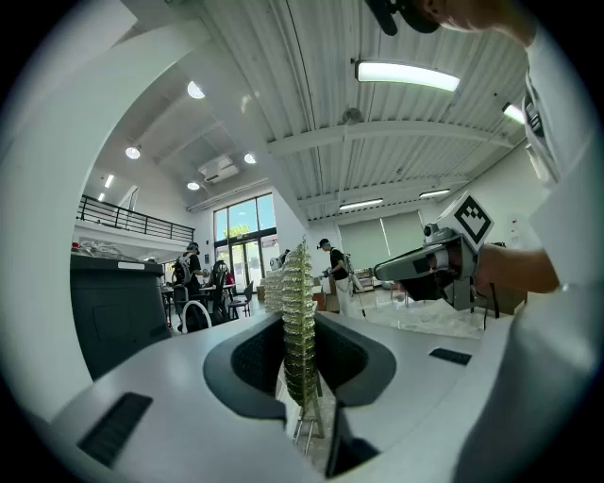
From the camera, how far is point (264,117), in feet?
about 4.2 ft
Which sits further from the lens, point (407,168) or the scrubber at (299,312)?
point (407,168)
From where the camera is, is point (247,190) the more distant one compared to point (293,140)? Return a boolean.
true
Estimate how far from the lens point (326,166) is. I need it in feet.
about 7.8 ft
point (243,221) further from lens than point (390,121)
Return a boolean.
true
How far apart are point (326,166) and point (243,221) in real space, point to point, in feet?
about 14.6 ft
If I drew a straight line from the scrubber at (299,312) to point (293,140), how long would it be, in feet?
about 6.7 ft
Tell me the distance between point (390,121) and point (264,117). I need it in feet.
about 5.4 ft
